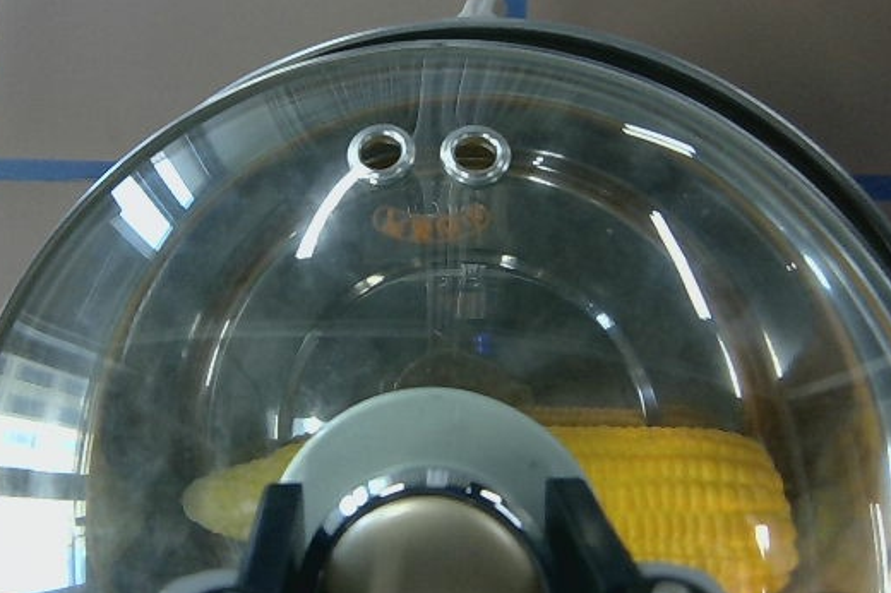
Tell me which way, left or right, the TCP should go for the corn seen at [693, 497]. Compared with the jaws, the corn seen at [693, 497] is off to the right.
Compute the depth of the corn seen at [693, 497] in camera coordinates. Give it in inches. The distance from the camera to the corn seen at [693, 497] is 8.3 inches.
